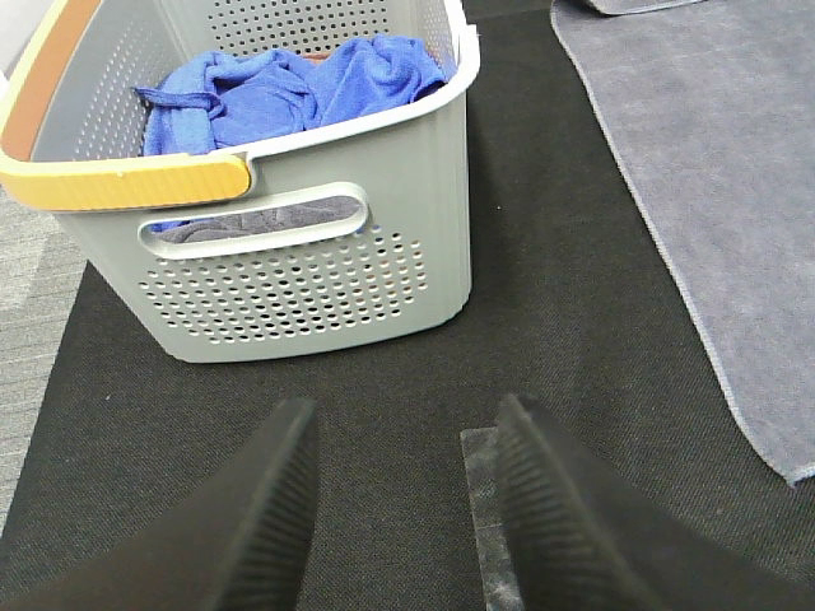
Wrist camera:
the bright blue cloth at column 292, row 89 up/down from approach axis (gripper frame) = Up by 33mm
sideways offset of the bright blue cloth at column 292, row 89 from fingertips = Left by 86mm
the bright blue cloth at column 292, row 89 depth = 515mm
